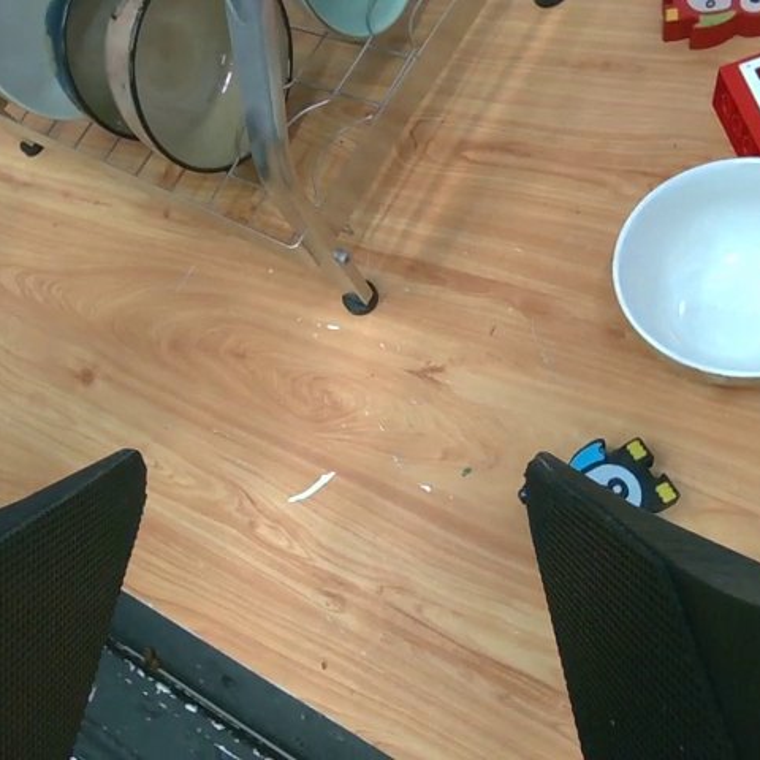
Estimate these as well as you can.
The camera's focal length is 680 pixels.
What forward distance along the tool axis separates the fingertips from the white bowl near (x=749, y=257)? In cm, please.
~19.7 centimetres
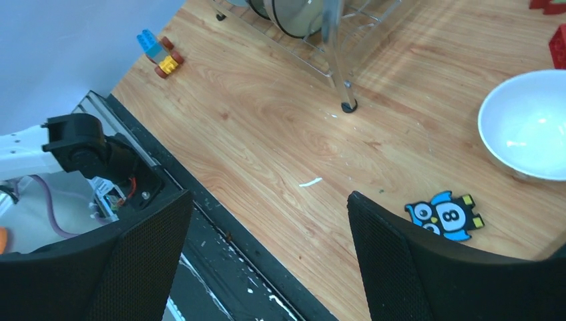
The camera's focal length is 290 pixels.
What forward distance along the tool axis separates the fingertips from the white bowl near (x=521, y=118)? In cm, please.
~15.6 centimetres
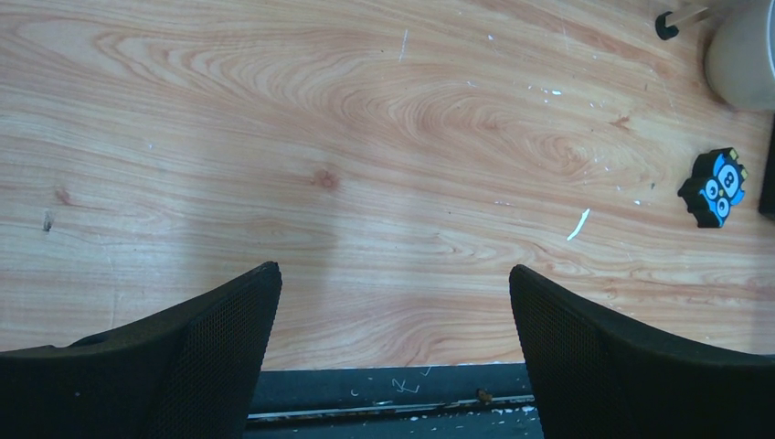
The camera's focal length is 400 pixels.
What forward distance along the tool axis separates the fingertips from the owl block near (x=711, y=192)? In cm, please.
~17.2 centimetres
